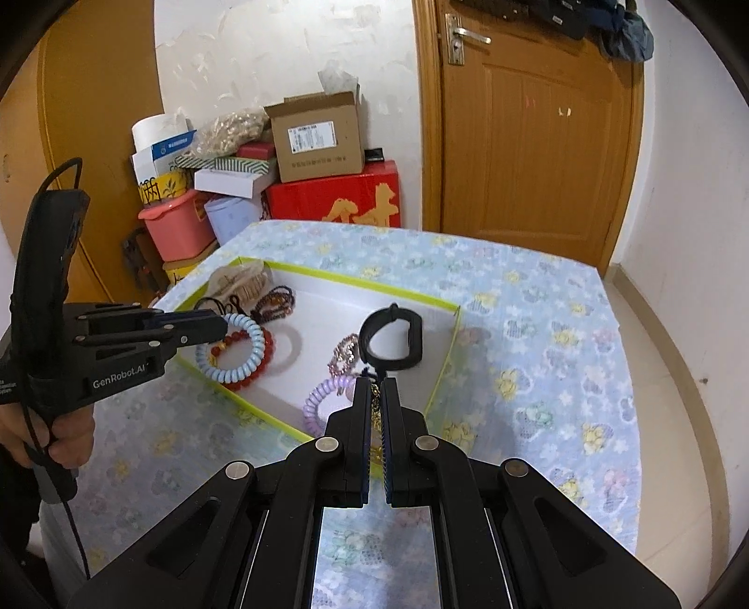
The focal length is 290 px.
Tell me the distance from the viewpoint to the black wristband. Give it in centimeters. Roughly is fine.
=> 24
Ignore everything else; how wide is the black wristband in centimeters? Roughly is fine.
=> 6
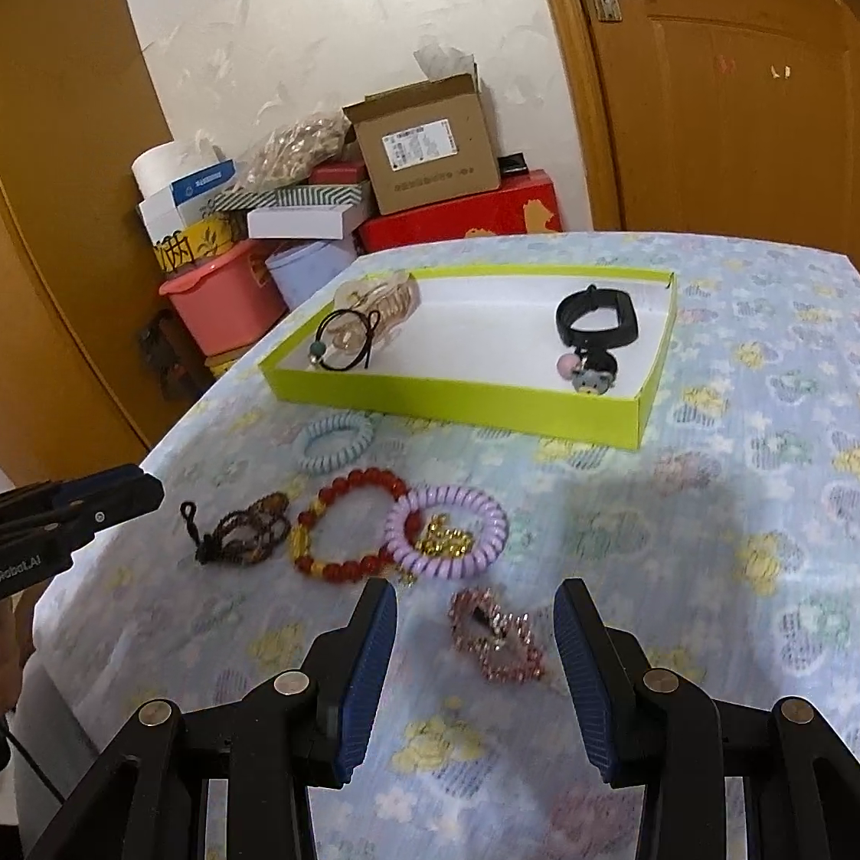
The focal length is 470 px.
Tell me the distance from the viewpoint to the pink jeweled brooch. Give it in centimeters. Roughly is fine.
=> 18
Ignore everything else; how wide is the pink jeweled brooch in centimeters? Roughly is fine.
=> 3
